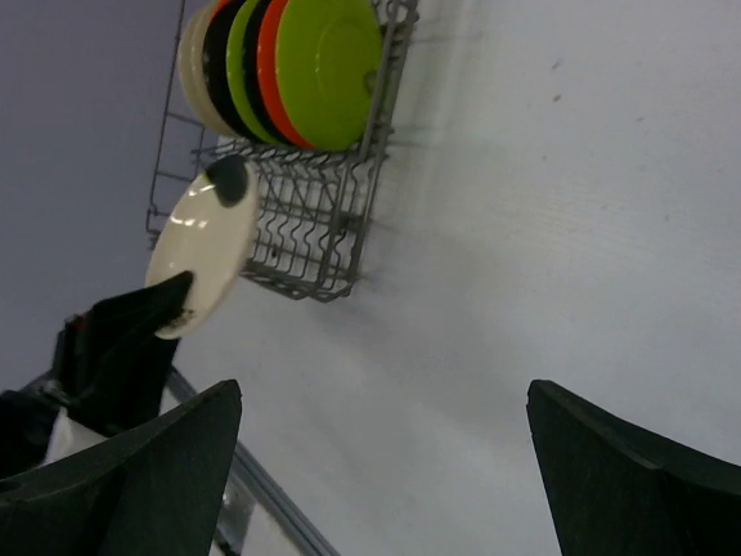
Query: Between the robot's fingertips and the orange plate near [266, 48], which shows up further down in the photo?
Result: The robot's fingertips
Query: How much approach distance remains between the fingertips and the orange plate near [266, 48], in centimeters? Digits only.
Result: 38.3
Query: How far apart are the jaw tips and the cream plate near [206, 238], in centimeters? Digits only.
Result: 30.0
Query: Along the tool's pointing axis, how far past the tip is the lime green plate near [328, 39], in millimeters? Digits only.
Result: 390
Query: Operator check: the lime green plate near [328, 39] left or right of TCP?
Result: left
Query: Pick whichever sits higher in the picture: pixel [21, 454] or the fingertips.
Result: The fingertips
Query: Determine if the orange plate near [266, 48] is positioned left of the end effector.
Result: Yep
